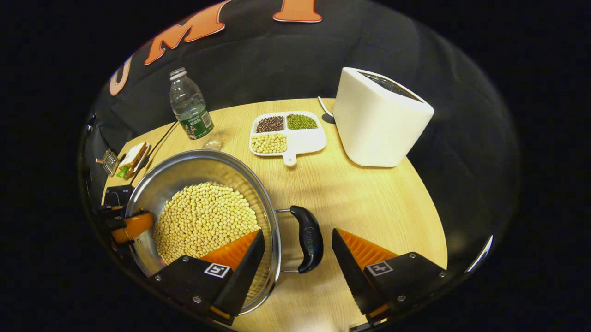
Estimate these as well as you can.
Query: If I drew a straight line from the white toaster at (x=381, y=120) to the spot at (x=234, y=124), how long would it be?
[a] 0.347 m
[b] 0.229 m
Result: [a]
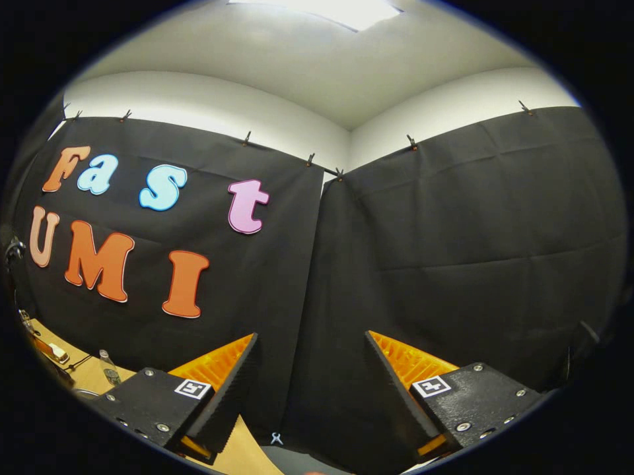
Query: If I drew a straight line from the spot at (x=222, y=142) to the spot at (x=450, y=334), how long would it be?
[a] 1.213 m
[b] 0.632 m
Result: [a]
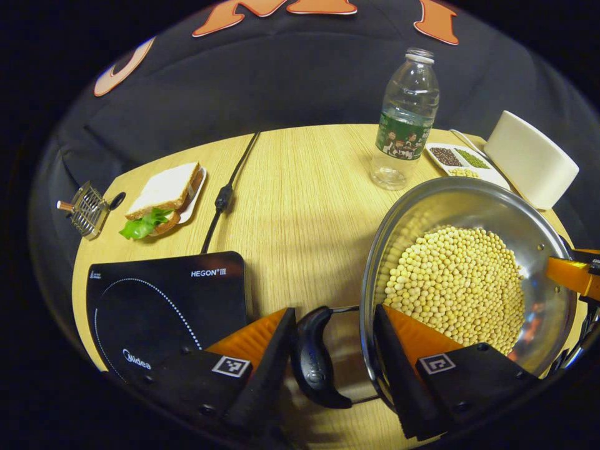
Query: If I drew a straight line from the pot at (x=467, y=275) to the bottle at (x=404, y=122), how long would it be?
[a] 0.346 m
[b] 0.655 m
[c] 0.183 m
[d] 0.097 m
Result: [c]
